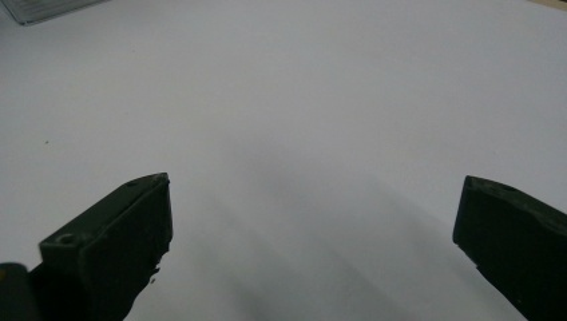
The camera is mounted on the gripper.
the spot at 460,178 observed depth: 15.8 cm
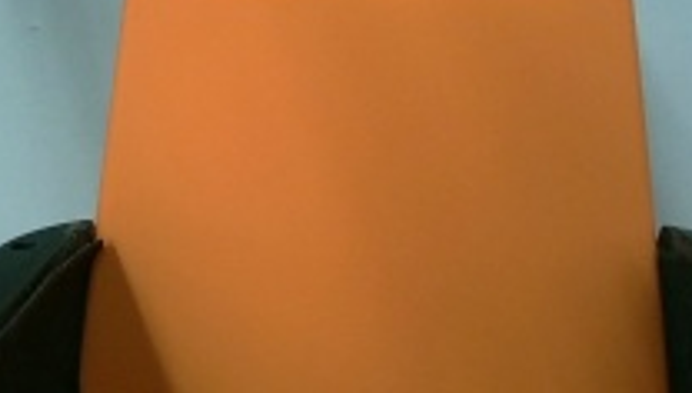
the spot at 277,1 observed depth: 9.3 cm
